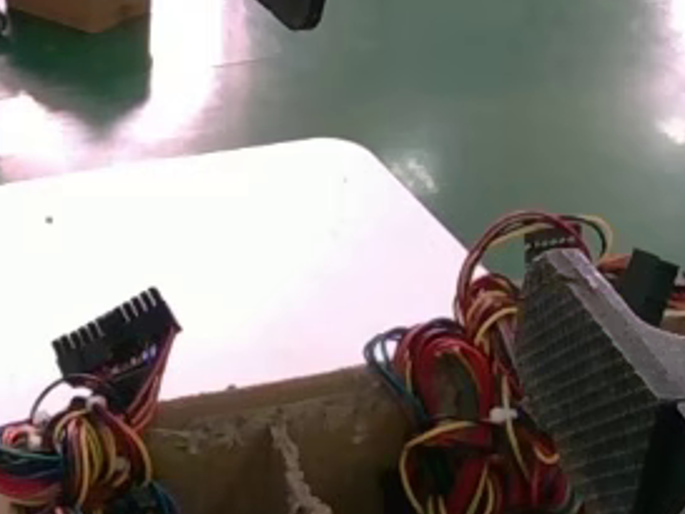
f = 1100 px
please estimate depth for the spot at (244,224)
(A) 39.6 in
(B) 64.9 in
A
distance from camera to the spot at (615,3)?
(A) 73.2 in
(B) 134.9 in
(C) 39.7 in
B
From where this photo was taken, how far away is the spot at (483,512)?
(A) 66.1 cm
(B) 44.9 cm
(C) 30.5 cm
B
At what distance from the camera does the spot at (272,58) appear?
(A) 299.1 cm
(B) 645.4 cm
A
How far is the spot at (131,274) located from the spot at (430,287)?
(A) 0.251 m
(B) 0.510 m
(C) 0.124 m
A
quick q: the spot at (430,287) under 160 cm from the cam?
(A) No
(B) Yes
B
